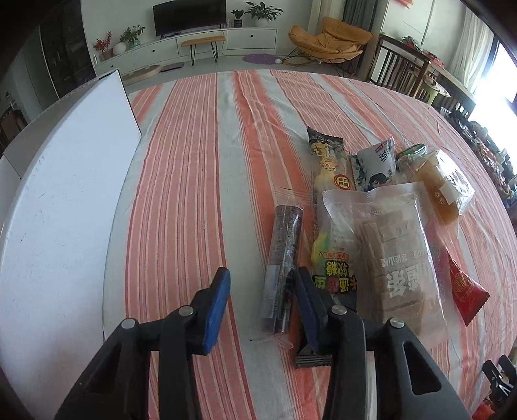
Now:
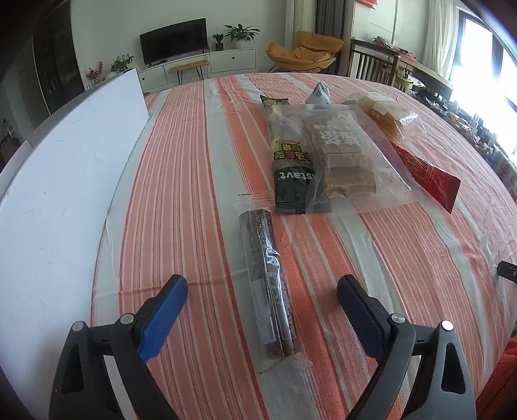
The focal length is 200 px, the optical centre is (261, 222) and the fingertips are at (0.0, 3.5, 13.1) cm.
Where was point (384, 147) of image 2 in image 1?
[439, 267]
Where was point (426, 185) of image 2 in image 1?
[460, 304]
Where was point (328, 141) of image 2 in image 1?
[393, 293]
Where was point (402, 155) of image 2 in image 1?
[452, 274]
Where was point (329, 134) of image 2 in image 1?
[396, 277]
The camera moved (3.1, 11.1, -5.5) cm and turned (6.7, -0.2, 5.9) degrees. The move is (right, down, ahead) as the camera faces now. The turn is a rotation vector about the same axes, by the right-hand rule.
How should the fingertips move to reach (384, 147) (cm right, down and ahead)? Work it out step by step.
Same point in image 1: (439, 267)
Lens distortion: too large to triangulate
Estimated depth ≈ 15.5 cm
Right of the camera ≈ 11.8 cm
Down from the camera ≈ -7.1 cm
From the fingertips = (right, down, depth) − fingertips = (11.8, -7.1, 15.5) − (0.0, 3.5, 13.1) = (11.8, -10.6, 2.4) cm
Between the fingers? no
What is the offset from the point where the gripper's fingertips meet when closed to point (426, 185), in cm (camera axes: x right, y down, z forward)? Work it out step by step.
Same point in image 1: (460, 304)
Lens distortion: too large to triangulate
Estimated depth ≈ 15.5 cm
Right of the camera ≈ 17.5 cm
Down from the camera ≈ -3.9 cm
From the fingertips = (right, down, depth) − fingertips = (17.5, -3.9, 15.5) − (0.0, 3.5, 13.1) = (17.5, -7.4, 2.4) cm
Between the fingers? no
